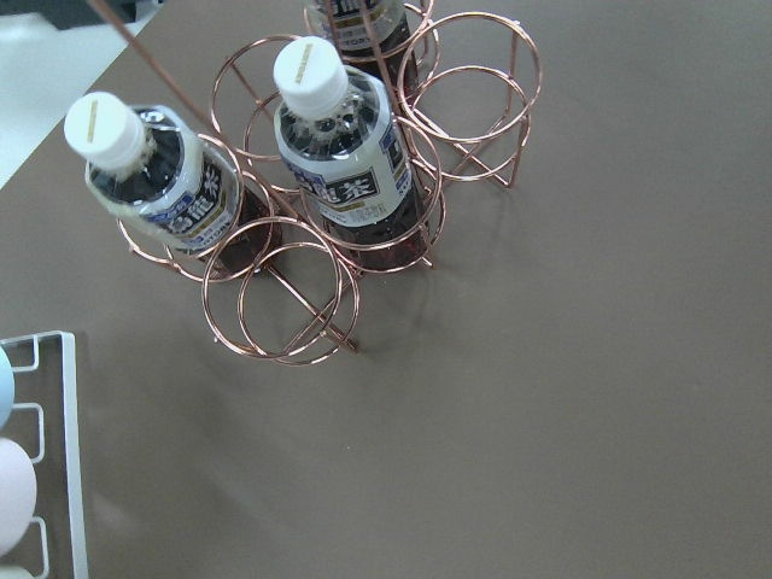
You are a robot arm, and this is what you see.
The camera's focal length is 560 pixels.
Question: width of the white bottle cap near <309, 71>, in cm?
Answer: Around 3.0 centimetres across.

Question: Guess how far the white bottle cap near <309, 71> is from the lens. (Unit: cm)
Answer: Looks like 24.4 centimetres.

